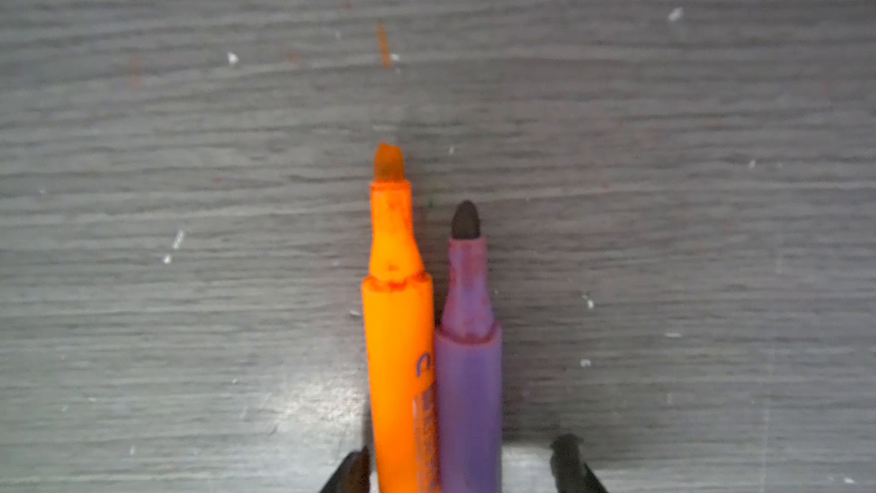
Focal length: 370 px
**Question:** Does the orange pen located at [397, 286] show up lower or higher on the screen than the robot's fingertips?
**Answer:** higher

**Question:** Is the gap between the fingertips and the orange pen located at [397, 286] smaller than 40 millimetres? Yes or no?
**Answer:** no

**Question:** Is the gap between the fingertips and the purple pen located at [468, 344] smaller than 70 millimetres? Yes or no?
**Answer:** yes

